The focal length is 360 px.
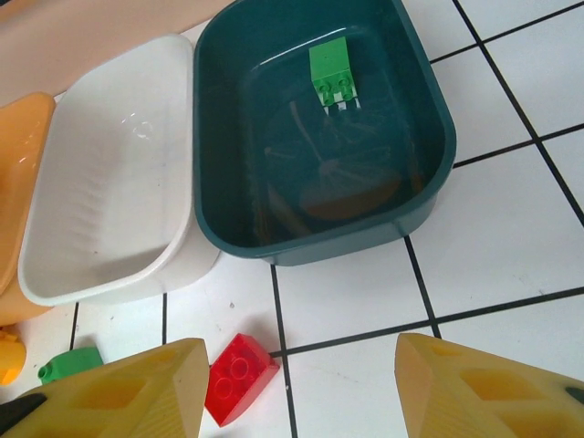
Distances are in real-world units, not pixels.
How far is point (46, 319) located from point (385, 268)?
31.7cm

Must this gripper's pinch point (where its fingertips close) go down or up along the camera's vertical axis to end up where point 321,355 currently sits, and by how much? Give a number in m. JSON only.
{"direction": "down", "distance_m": 0.053}

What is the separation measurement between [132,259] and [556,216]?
0.33 m

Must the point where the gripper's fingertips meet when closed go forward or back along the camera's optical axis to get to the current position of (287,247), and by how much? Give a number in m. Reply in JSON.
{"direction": "forward", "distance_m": 0.109}

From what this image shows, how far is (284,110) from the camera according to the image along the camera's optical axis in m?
0.33

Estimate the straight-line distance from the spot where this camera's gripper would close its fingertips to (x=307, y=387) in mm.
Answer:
156

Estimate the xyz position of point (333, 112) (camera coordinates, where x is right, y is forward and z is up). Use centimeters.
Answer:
(3.6, 30.6, 9.4)

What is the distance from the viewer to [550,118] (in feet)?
0.80

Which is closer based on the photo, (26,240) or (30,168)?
(26,240)

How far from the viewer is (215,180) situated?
263 millimetres

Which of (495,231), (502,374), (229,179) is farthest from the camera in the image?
(229,179)

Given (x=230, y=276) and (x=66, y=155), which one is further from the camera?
(x=66, y=155)

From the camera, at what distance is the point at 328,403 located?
0.733 feet

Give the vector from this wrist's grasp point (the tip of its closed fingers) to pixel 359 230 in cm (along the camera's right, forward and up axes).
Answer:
(3.4, 9.9, 3.0)

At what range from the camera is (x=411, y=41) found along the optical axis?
0.739 ft

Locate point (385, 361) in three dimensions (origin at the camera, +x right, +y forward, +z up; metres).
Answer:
(0.058, 0.221, -0.086)

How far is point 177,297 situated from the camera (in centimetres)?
29.6

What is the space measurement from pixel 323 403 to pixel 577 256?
17.4 cm

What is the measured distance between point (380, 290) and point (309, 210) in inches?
3.17

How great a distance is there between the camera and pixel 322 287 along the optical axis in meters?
0.25

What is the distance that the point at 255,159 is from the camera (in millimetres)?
317

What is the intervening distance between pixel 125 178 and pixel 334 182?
0.23 m

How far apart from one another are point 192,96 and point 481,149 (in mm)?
219

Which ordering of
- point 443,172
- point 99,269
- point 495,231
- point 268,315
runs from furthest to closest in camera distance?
point 99,269, point 268,315, point 495,231, point 443,172

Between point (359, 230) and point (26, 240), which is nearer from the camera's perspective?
point (359, 230)

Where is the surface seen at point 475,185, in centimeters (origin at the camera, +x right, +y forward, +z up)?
(12.5, 24.3, 2.5)

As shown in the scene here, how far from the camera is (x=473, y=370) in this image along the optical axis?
0.07m
